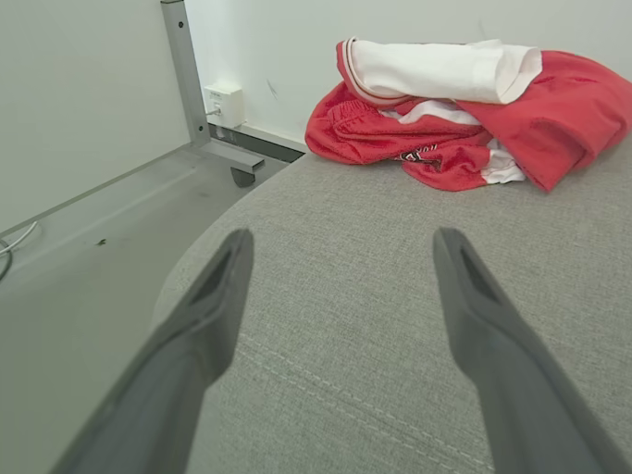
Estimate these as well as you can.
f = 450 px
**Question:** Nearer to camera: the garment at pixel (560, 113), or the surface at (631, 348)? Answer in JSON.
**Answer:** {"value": "surface at (631, 348)"}

